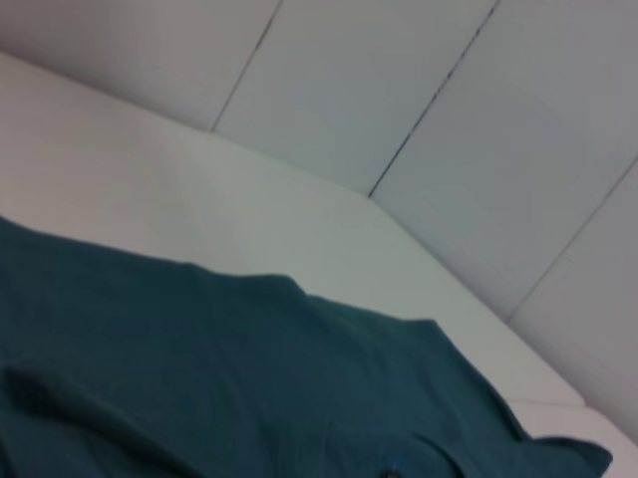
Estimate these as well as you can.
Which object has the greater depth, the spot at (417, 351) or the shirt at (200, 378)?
the spot at (417, 351)

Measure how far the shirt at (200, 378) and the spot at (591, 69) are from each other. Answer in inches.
33.6 in

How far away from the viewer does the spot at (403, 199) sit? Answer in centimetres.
120.1 cm

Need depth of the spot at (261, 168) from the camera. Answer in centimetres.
97.0 cm

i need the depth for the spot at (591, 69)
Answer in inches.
38.5 in

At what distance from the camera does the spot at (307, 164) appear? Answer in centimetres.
111.8 cm

